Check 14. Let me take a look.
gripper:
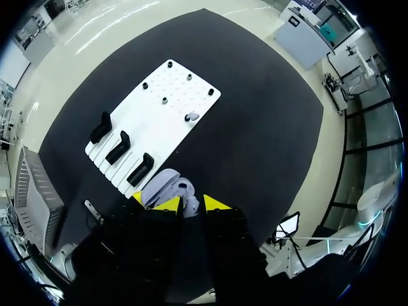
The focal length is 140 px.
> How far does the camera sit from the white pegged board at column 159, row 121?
Estimated at 25 centimetres.
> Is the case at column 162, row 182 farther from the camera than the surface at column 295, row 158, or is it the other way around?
The surface at column 295, row 158 sits farther back.
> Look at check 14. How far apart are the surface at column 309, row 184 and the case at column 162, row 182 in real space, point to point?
Estimated: 170 centimetres.
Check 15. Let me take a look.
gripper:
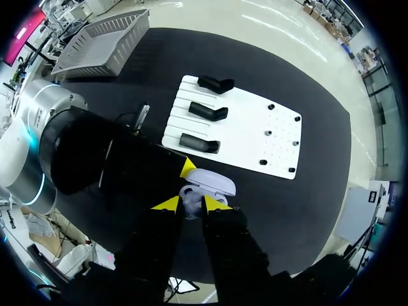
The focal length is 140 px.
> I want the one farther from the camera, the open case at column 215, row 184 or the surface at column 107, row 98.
The surface at column 107, row 98 is the farther one.
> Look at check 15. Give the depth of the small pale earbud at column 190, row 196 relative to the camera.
It's 12 centimetres away.
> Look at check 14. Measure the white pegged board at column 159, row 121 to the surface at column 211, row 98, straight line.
Close to 12 centimetres.
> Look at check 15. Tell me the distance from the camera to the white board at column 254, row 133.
The white board at column 254, row 133 sits about 25 centimetres away.
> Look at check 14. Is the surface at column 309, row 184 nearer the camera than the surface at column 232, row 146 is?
nope
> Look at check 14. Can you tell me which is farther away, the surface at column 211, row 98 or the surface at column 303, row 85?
The surface at column 303, row 85 is the farther one.
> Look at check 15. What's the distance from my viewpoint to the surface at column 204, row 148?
Close to 23 centimetres.
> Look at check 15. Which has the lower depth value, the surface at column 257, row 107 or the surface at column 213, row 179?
The closer one is the surface at column 213, row 179.
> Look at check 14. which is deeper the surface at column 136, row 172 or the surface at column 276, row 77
The more distant is the surface at column 276, row 77.
